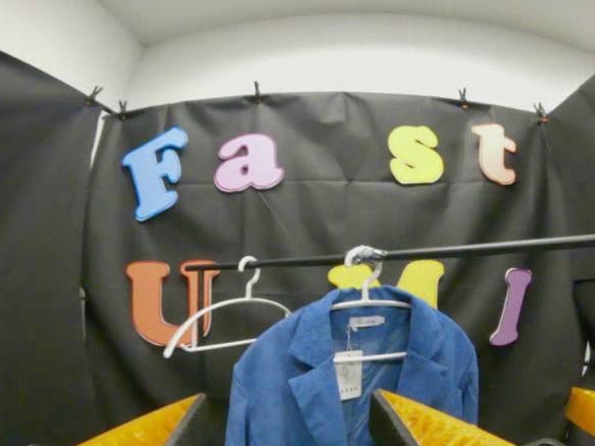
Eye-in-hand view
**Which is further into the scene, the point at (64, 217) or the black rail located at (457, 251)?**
the point at (64, 217)

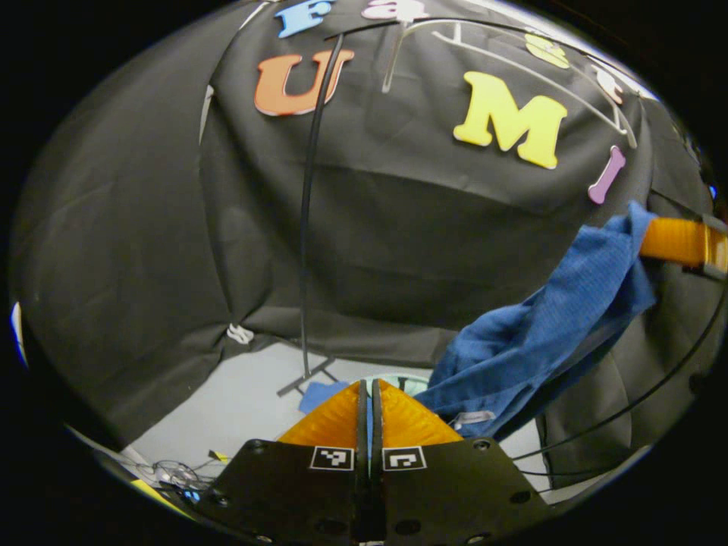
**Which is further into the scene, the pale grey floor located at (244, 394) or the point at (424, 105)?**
the pale grey floor located at (244, 394)

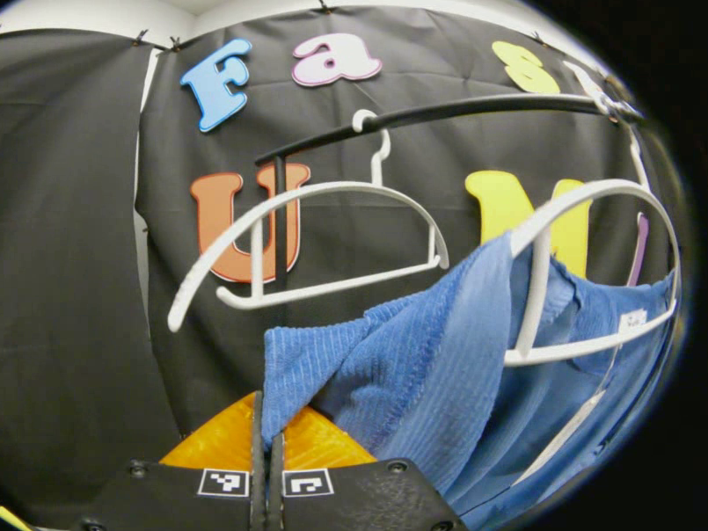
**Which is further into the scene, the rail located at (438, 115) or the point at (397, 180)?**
the point at (397, 180)

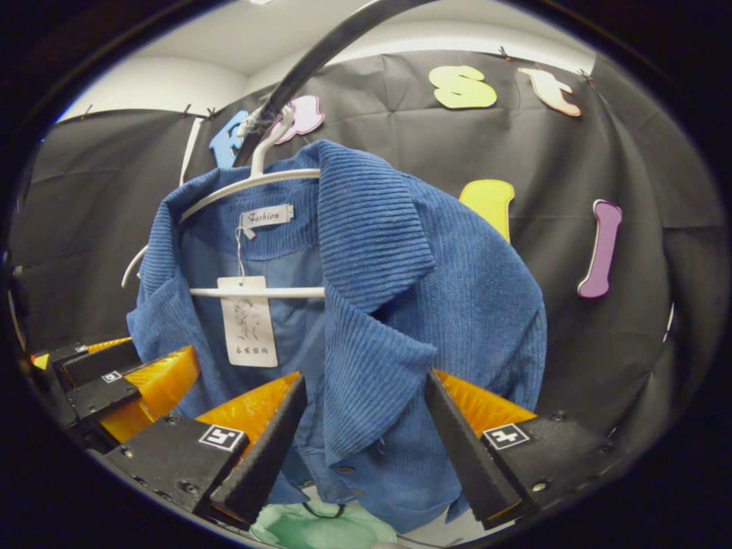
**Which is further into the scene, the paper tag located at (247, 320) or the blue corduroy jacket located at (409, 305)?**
the paper tag

